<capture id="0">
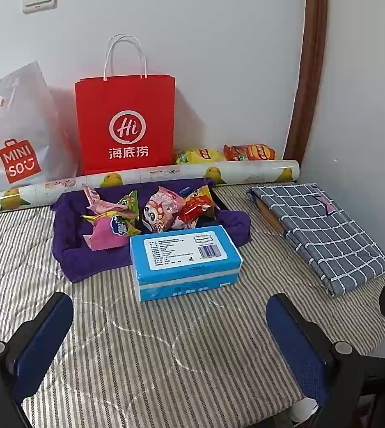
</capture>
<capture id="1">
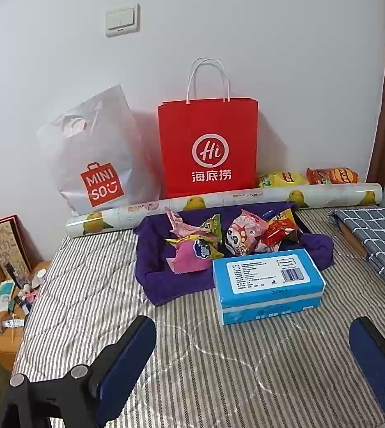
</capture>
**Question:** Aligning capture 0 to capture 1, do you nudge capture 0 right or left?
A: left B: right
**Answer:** B

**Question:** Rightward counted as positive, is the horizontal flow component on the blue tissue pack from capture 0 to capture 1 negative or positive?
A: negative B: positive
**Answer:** B

